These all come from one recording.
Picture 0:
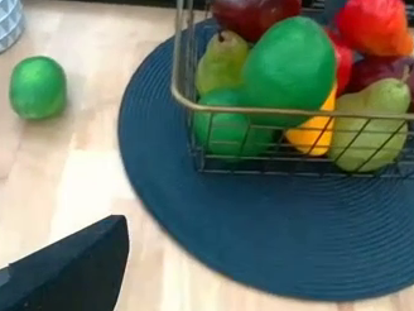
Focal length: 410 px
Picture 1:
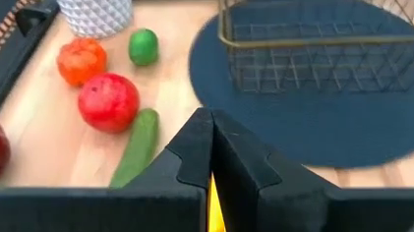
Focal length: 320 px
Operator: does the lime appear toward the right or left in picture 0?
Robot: left
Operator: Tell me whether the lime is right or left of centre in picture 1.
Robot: left
